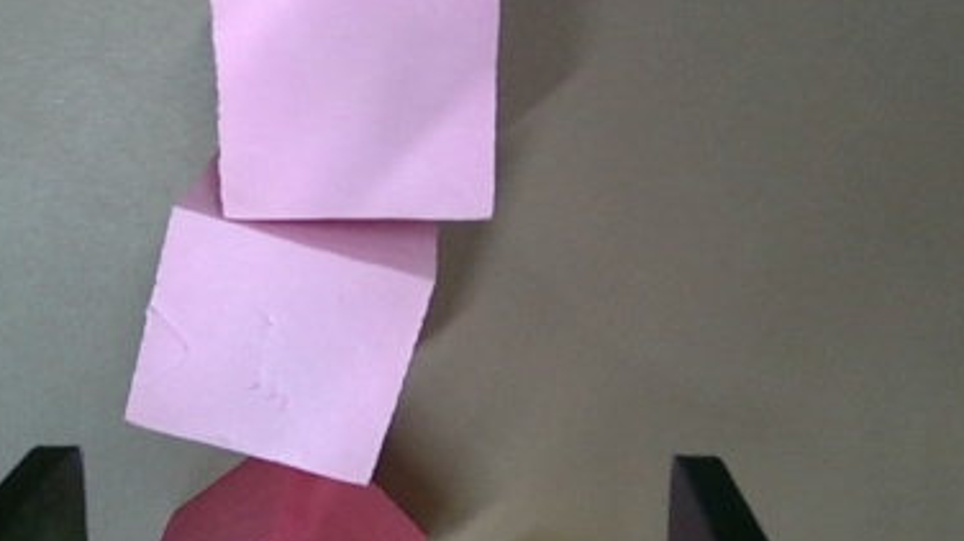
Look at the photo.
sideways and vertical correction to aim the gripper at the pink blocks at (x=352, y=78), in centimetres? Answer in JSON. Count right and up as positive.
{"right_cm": -1, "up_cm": 7}
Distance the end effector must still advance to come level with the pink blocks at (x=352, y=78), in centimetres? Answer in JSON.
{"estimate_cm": 6}
